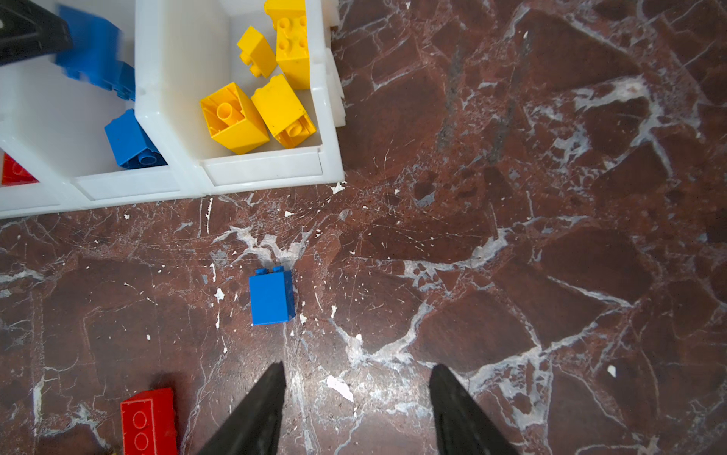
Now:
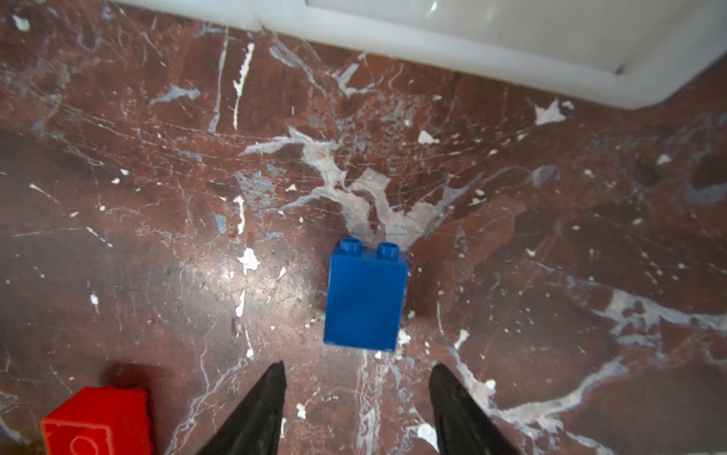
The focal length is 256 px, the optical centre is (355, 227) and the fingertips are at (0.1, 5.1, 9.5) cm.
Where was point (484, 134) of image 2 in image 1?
[312, 204]
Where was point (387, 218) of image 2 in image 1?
[279, 255]
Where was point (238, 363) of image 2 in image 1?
[219, 358]
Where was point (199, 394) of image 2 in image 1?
[201, 385]
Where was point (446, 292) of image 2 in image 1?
[317, 286]
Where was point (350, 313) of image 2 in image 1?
[262, 304]
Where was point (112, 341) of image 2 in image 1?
[156, 361]
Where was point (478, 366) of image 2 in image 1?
[348, 326]
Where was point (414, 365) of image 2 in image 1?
[313, 335]
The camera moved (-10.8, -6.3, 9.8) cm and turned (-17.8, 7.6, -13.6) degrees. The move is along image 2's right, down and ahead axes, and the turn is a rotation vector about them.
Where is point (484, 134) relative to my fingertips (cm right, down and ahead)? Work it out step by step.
Match in image 1: (312, 204)
Lens distortion: small
Corrected for the turn = (312, 204) rotated by (17.8, -7.6, 13.6) degrees = (288, 102)
Shift in x = 288 − 484 = -196 px
Pixels from centre = 288 − 355 = -67 px
Depth = (focal length × move right − pixels from centre × move ahead) / shift = (256 × (-10.8) − (-67) × 9.8) / (-196) = (-2764.8 − (-656.6)) / (-196) = -2108.2 / (-196) = 10.8 cm
Right of the camera ≈ 5.5 cm
Down from the camera ≈ -3.7 cm
Offset = (right, down, depth) − fingertips = (5.5, -3.7, 10.8) − (0.1, 5.1, 9.5) = (5.4, -8.8, 1.3) cm
Would closing now pinch that exact spot? no
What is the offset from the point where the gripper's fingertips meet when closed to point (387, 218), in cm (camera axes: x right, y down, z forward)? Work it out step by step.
Match in image 1: (279, 255)
Lens distortion: small
Corrected for the turn = (279, 255) rotated by (17.8, -7.6, 13.6) degrees = (243, 150)
Shift in x = 243 − 387 = -144 px
Pixels from centre = 243 − 355 = -112 px
Depth = (focal length × move right − pixels from centre × move ahead) / shift = (256 × (-10.8) − (-112) × 9.8) / (-144) = (-2764.8 − (-1097.6)) / (-144) = -1667.2 / (-144) = 11.6 cm
Right of the camera = (x − centre x) × depth / focal length = (387 − 355) × 11.6 / 256 = 1.4 cm
Down from the camera = (y − centre y) × depth / focal length = (218 − 227) × 11.6 / 256 = -0.4 cm
Offset = (right, down, depth) − fingertips = (1.4, -0.4, 11.6) − (0.1, 5.1, 9.5) = (1.3, -5.5, 2.1) cm
Would closing now pinch that exact spot? no
